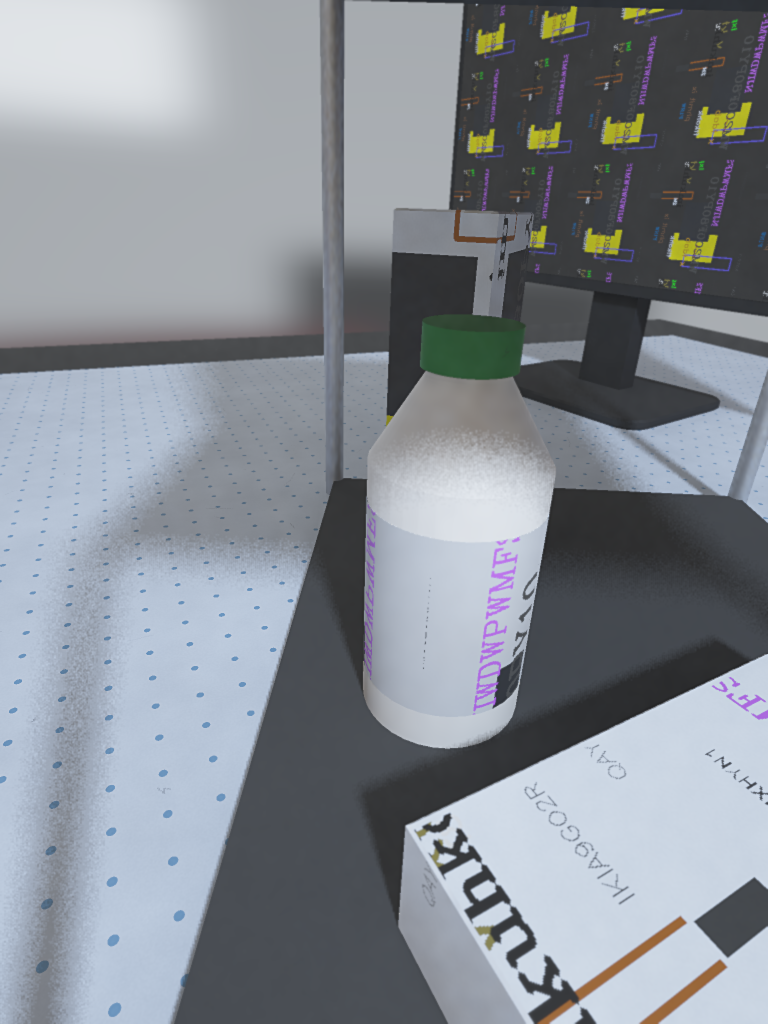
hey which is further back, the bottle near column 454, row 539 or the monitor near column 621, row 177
Farther: the monitor
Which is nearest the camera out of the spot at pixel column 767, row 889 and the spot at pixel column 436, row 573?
The spot at pixel column 767, row 889 is the nearer one.
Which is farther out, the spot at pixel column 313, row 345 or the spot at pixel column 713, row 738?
Probably the spot at pixel column 313, row 345.
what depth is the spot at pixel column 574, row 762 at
Approximately 15.7 centimeters.
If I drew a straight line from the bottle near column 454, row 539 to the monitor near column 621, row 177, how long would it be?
Approximately 57.8 centimeters.
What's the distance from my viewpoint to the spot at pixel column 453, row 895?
Maybe 12.5 centimeters.
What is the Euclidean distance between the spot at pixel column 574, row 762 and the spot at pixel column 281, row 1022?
Close to 9.2 centimeters.
